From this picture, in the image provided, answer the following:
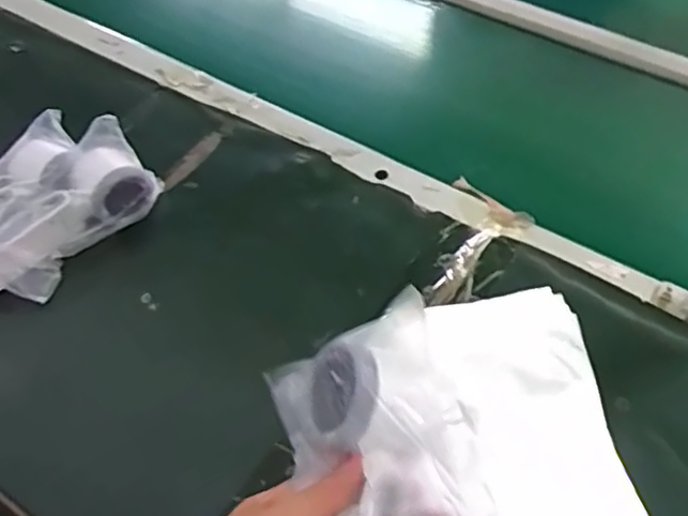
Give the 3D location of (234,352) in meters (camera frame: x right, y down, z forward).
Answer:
(-0.092, 0.081, 0.590)

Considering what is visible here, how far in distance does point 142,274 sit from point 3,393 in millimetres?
145

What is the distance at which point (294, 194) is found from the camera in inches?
26.37

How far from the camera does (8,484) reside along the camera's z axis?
529 mm

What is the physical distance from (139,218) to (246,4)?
3.271 ft

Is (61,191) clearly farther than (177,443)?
Yes

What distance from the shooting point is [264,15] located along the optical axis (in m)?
1.560

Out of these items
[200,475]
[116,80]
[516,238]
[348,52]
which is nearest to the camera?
[200,475]

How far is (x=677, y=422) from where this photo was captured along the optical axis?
0.495 meters

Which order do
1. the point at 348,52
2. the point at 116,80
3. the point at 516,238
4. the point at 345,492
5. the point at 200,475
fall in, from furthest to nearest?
the point at 348,52
the point at 116,80
the point at 516,238
the point at 200,475
the point at 345,492

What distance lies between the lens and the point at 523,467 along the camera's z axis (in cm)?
43.9

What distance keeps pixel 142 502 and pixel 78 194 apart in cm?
27.1

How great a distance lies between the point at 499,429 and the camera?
1.482 ft

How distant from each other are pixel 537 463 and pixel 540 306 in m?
0.114

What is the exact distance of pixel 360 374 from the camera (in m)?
0.347

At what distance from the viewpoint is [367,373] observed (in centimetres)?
34.7

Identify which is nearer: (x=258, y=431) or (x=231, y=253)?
(x=258, y=431)

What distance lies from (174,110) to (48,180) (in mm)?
180

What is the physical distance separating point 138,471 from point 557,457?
0.323 meters

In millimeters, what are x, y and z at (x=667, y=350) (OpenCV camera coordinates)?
(255, 73, 525)

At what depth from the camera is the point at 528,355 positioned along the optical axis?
1.565ft

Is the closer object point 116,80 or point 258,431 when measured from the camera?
point 258,431

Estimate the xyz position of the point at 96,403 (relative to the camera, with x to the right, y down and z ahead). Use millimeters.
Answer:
(-199, 117, 566)
